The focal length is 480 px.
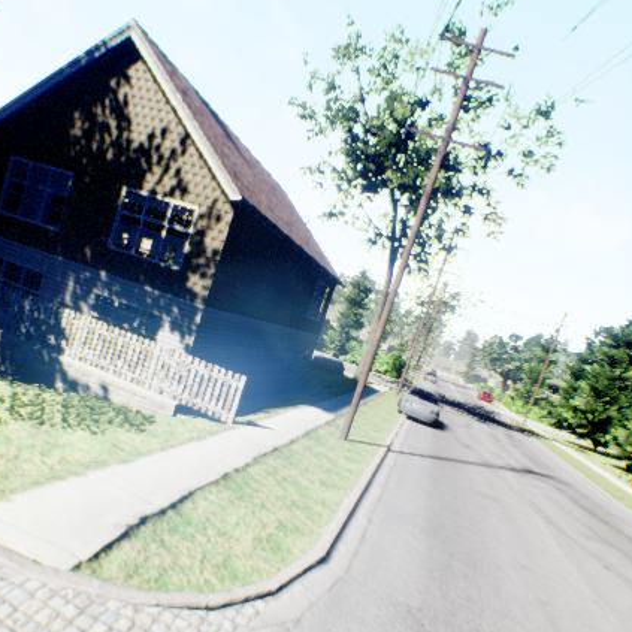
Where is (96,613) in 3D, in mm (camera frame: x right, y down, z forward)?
(-1913, 2586, 3835)

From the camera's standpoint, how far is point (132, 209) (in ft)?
82.0

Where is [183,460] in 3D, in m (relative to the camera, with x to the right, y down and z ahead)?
(-2.31, 2.51, 7.93)

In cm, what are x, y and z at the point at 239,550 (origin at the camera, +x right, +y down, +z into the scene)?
(-95, 290, 561)

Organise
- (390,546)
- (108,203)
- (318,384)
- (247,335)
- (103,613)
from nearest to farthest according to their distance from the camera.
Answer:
(103,613) < (390,546) < (108,203) < (247,335) < (318,384)

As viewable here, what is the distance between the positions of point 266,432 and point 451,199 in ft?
80.9

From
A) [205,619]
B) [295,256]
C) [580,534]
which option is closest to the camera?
[205,619]

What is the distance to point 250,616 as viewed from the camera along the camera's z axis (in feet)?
15.0

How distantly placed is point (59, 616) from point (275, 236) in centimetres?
1572

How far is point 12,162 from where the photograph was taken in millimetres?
17056

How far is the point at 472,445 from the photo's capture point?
72.6 ft

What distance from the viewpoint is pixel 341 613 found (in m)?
5.16

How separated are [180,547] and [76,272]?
13223 millimetres

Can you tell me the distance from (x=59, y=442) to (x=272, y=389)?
16.8 m

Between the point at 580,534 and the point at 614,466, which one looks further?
the point at 614,466

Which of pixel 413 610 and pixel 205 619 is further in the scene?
pixel 413 610

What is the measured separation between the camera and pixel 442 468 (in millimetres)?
14993

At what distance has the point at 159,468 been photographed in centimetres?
727

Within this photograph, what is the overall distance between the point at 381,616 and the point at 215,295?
1138cm

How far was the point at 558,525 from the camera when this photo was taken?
12629 millimetres

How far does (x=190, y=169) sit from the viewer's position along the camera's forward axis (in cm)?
1526

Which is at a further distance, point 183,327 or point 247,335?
point 247,335

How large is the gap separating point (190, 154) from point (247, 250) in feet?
11.2
